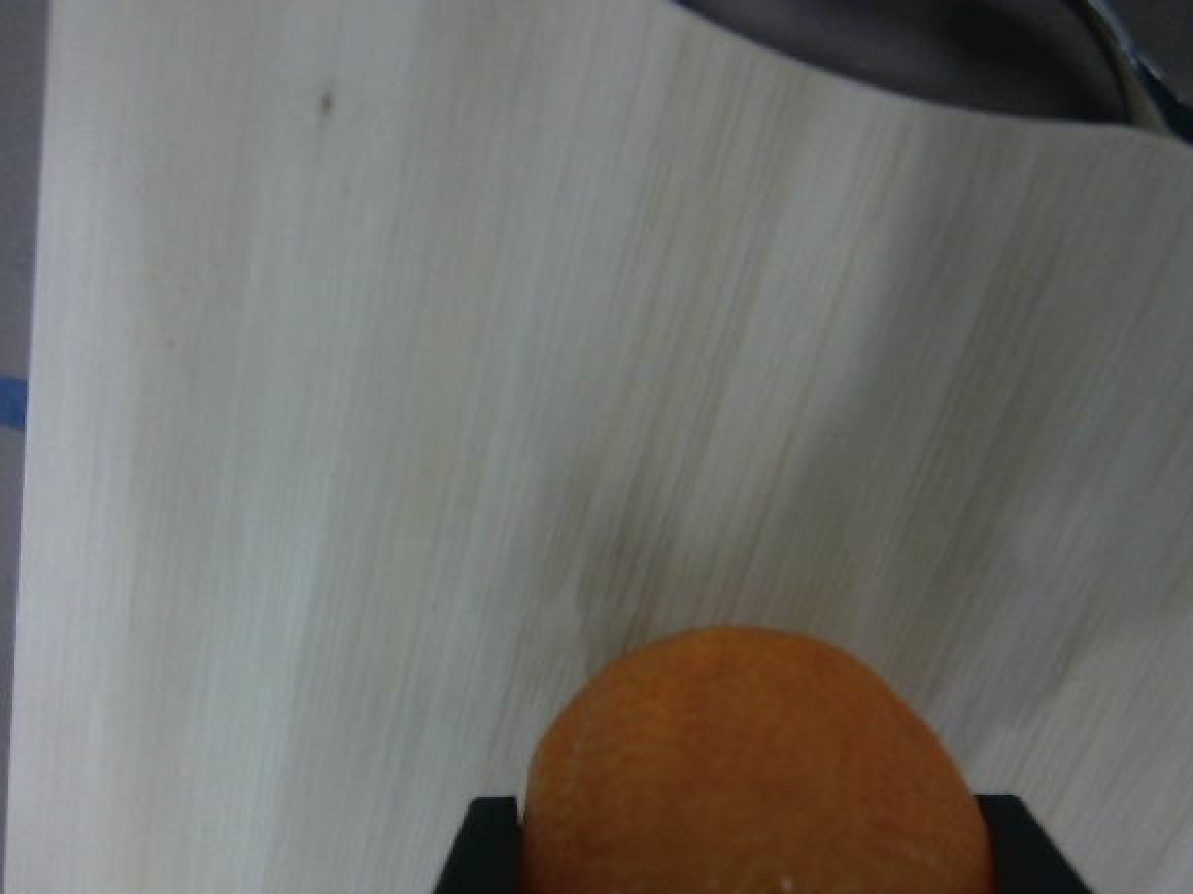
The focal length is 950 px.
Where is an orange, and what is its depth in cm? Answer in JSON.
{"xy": [748, 822], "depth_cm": 12.8}
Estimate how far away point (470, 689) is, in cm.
17.7
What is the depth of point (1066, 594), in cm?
16.8
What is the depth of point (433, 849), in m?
0.189
